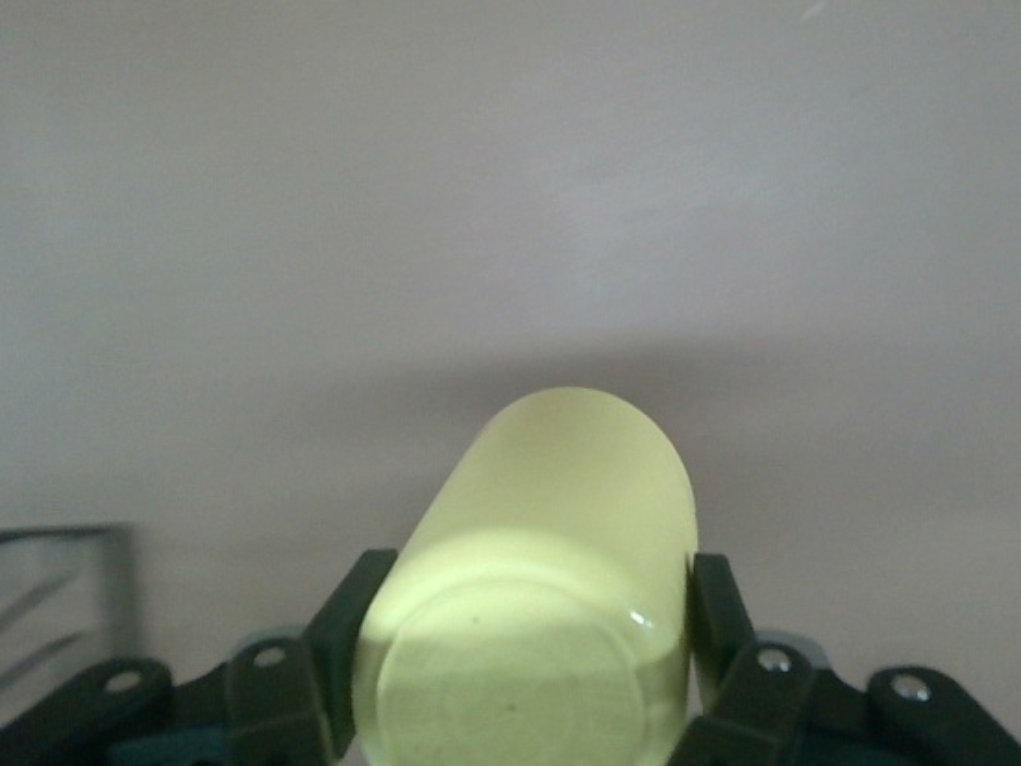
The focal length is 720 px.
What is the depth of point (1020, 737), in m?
0.36
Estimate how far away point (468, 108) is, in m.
0.34
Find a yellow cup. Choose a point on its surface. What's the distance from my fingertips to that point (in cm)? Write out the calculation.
Where the fingertips would meet: at (549, 585), depth ≈ 16.4 cm
Yellow cup: at (524, 641), depth ≈ 11.4 cm
Ahead = object depth − fingertip depth = 11.4 − 16.4 = -5.0 cm
Right of the fingertips ≈ -0.1 cm
Down from the fingertips ≈ -0.9 cm
Straight-line distance = √(ahead² + right² + down²) = √((-5.0)² + (-0.1)² + (-0.9)²) = 5.1 cm
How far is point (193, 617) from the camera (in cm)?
36.6
